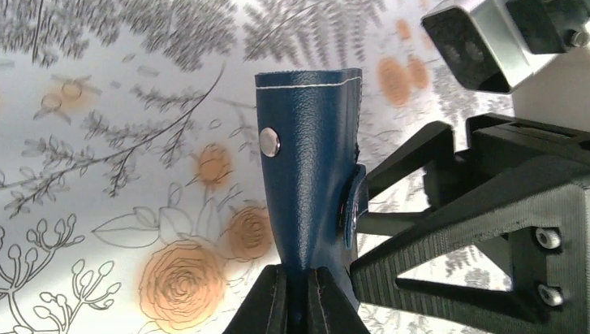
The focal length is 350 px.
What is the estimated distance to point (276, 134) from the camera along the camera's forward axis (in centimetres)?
8.1

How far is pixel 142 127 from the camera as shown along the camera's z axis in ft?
0.50

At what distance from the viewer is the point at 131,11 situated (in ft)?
0.52

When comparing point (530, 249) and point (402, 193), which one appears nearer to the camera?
point (530, 249)

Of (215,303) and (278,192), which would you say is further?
(215,303)

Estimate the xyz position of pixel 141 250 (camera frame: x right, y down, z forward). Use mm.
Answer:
(-64, 35, 146)

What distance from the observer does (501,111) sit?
0.41m

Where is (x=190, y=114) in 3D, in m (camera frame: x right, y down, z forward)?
(-0.050, -0.025, 0.168)

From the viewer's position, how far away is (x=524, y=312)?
0.12 metres

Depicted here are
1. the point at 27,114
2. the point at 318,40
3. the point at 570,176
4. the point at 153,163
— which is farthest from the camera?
the point at 318,40

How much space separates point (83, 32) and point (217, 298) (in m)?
0.13

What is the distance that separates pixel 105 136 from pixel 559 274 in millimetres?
173

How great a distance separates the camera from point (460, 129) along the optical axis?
0.34 metres

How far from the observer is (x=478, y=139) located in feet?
0.53

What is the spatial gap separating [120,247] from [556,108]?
0.19 metres

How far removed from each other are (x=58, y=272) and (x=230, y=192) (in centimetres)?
7.7

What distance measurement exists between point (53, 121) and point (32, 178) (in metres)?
0.02

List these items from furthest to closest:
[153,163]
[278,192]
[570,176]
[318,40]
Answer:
[318,40]
[153,163]
[570,176]
[278,192]

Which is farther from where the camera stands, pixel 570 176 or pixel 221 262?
pixel 221 262

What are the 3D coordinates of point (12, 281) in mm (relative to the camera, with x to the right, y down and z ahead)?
(-97, 39, 119)

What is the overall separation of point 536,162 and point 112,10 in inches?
7.06

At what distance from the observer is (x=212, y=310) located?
16.1 cm

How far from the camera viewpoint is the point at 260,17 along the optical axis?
20.4 centimetres
